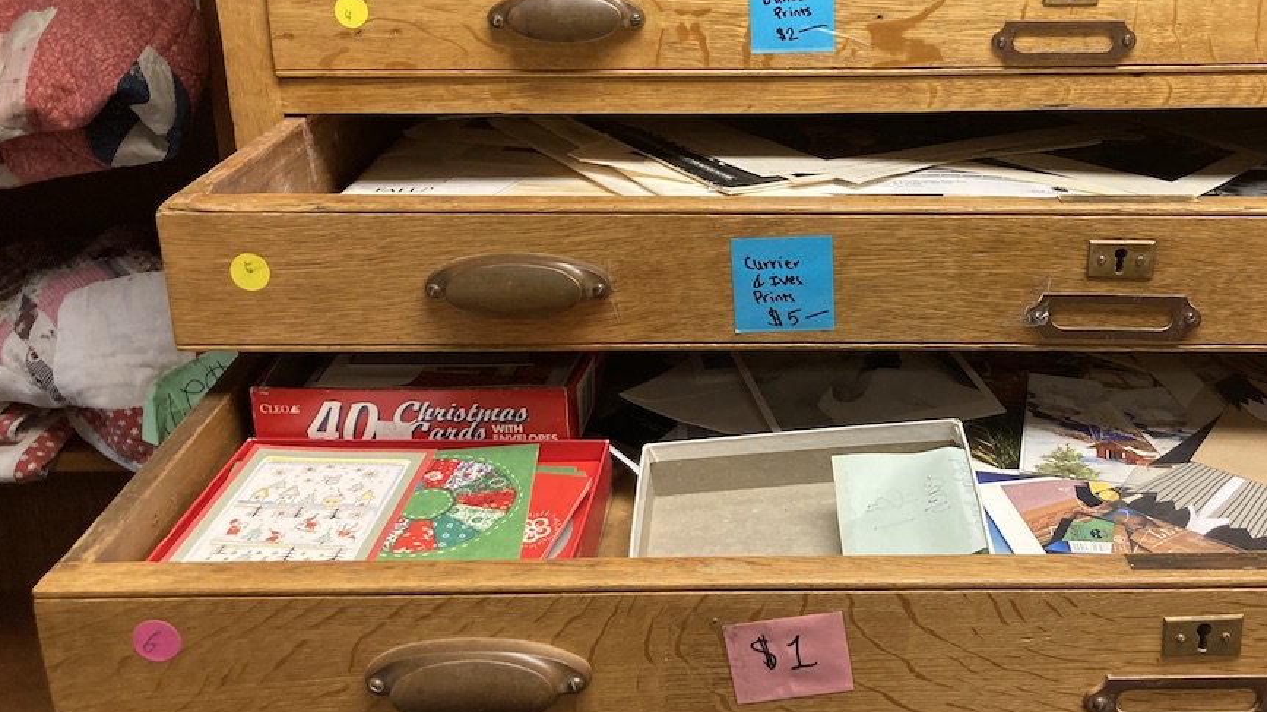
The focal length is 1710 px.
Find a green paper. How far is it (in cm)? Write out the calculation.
Location: (908, 505)
Edge pixels: (838, 496), (984, 512)
Apparent size = √((984 − 838)² + (512 − 496)²) = 147 px
Actual size ≈ 9.9 cm
Depth = focal length × actual size / apparent size = 1710 × 9.9 / 147 = 115.2 cm
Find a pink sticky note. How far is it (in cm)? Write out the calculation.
Location: (788, 657)
Edge pixels: (729, 663), (848, 652)
Apparent size = √((848 − 729)² + (663 − 652)²) = 120 px
Actual size ≈ 7.0 cm
Depth = focal length × actual size / apparent size = 1710 × 7.0 / 120 = 99.8 cm
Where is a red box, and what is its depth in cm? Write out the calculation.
Location: (548, 455)
Edge pixels: (187, 508), (611, 487)
Apparent size = √((611 − 187)² + (508 − 487)²) = 425 px
Actual size ≈ 29.7 cm
Depth = focal length × actual size / apparent size = 1710 × 29.7 / 425 = 119.5 cm
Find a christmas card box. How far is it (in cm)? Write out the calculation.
Location: (396, 503)
Edge pixels: (171, 531), (610, 493)
Apparent size = √((610 − 171)² + (531 − 493)²) = 441 px
Actual size ≈ 29.5 cm
Depth = focal length × actual size / apparent size = 1710 × 29.5 / 441 = 114.4 cm
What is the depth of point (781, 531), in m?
1.176
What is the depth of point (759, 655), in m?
0.993
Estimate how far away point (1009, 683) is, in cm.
100.9
